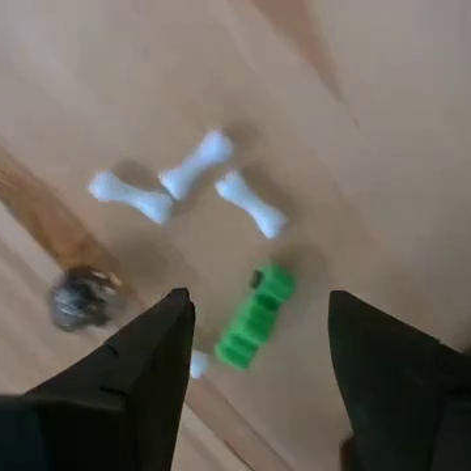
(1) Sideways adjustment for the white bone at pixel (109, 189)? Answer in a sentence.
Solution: Measured sideways from the fingers, the position of the white bone at pixel (109, 189) is 48 millimeters to the left.
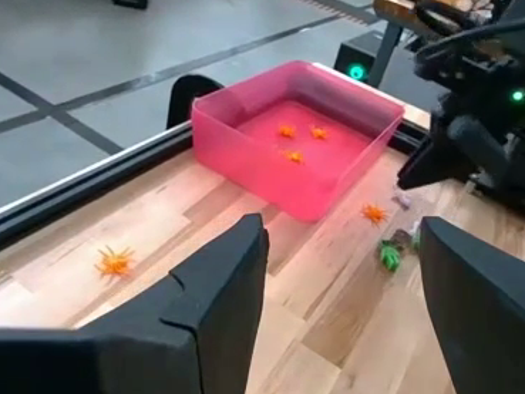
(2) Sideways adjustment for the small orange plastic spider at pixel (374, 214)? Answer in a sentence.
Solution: Measured sideways from the fingers, the position of the small orange plastic spider at pixel (374, 214) is 68 millimeters to the right.
